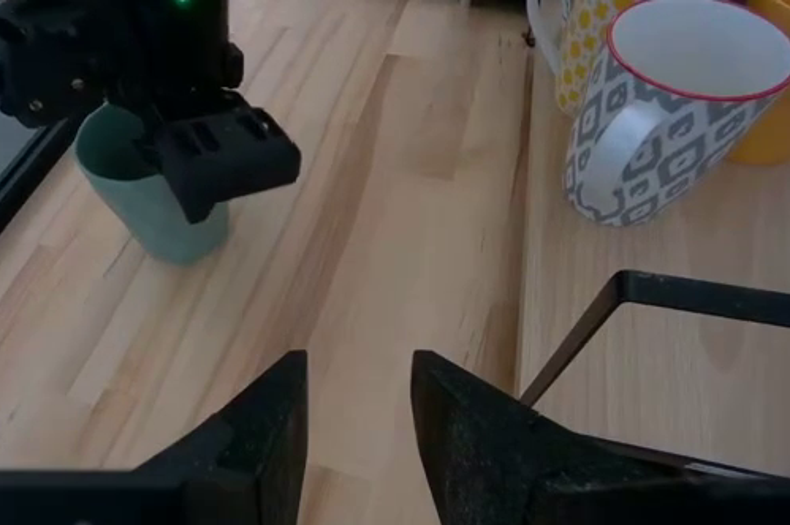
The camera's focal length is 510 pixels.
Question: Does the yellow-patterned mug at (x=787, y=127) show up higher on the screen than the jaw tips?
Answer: Yes.

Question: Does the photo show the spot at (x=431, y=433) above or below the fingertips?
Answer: Below.

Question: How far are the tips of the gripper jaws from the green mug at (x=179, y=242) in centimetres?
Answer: Roughly 27.5 cm.

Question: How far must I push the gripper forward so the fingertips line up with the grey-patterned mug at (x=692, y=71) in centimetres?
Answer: Roughly 18.1 cm.

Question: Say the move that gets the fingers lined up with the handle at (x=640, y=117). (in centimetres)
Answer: 14.0 cm right / 5.0 cm up.

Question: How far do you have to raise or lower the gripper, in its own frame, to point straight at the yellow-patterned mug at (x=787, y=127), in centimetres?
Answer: 4.3 cm up.

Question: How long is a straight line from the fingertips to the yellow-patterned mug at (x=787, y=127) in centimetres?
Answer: Roughly 36.5 cm.

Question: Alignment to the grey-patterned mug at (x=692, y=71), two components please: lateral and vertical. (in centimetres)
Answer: 17.6 cm right / 7.1 cm up.

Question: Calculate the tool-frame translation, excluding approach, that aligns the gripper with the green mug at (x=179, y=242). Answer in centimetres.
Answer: 11.0 cm left / 3.6 cm down.

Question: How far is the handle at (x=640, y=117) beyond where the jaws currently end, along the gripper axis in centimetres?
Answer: Roughly 15.7 cm.

